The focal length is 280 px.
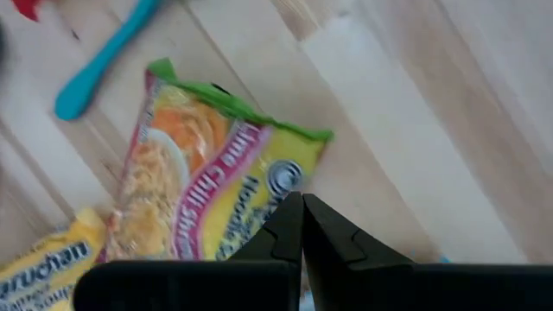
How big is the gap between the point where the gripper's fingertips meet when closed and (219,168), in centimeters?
6.6

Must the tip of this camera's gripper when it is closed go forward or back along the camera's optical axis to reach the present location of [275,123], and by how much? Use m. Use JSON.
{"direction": "forward", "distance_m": 0.059}

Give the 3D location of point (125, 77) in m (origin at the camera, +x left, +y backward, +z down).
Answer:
(0.105, -0.194, -0.055)

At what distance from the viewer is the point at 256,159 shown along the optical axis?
0.161 meters

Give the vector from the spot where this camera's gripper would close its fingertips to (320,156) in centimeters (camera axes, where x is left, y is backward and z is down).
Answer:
(-1.9, -7.9, -1.8)

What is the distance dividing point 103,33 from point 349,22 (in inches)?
6.47

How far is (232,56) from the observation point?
0.601ft

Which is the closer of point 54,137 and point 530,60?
point 530,60

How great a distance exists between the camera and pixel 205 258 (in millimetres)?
165

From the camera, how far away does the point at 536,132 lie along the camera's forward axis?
0.170 metres

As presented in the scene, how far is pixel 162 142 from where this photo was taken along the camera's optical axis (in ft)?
0.525

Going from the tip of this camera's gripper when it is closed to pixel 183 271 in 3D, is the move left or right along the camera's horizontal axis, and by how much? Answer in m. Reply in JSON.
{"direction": "left", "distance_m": 0.022}

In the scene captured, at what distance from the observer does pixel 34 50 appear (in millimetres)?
199

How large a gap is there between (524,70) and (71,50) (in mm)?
294

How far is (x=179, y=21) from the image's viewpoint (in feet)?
0.600

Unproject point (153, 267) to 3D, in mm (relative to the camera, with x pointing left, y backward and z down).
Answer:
(15, -35, 14)

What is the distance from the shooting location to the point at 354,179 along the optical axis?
0.188 meters

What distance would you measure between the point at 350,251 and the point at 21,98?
26.0 cm

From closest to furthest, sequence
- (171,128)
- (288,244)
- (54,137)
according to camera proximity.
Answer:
1. (288,244)
2. (171,128)
3. (54,137)

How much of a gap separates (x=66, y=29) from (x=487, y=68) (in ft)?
0.908

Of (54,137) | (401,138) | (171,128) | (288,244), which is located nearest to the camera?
(288,244)

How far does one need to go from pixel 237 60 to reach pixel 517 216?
208 mm

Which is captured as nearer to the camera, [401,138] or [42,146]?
[401,138]

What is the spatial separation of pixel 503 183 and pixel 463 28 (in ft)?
0.327

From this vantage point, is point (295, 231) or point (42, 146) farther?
point (42, 146)

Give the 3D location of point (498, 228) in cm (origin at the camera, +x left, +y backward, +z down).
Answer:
(-14.6, -18.3, 4.8)

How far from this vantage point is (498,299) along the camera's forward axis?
0.036m
